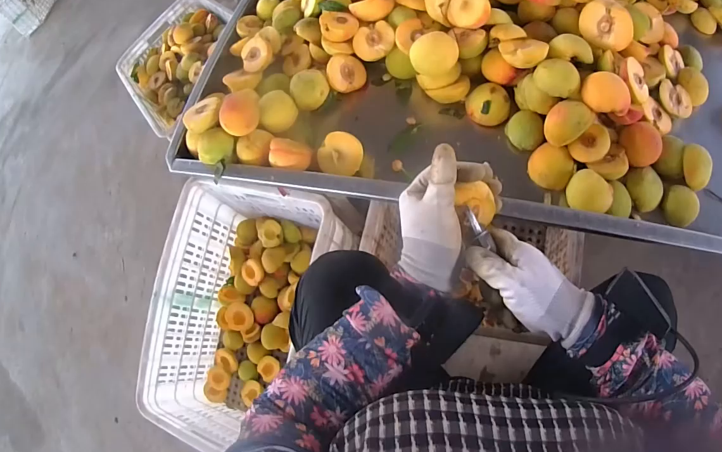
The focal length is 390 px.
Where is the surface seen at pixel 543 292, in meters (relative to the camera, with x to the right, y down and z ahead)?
(0.155, 0.057, 0.304)

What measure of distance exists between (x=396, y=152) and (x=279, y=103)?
0.187m

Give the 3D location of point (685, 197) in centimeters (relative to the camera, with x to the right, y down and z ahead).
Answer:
(42.9, -4.3, 38.7)

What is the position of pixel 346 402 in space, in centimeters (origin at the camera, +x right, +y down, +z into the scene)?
(-1.7, 16.2, 33.5)

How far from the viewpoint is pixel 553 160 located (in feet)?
1.466

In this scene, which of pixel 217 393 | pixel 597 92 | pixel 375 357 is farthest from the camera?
pixel 217 393

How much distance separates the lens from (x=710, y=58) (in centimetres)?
44.1

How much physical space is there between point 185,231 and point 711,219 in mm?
958

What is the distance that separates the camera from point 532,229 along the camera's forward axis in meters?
0.822

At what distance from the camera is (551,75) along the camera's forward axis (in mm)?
411

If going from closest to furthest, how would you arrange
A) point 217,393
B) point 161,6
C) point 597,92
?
1. point 597,92
2. point 217,393
3. point 161,6

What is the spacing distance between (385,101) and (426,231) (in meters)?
0.300

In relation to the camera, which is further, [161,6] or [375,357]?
[161,6]

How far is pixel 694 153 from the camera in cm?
37.4

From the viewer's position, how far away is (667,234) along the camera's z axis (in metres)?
0.360

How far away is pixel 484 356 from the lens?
0.778 metres

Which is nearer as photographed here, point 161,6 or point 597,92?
point 597,92

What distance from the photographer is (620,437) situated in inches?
8.45

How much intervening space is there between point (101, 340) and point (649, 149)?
1.476 meters

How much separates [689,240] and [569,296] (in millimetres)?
227

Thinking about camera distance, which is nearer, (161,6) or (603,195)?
(603,195)

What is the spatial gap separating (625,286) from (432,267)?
0.176 meters

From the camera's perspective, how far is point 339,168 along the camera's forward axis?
51.8 centimetres
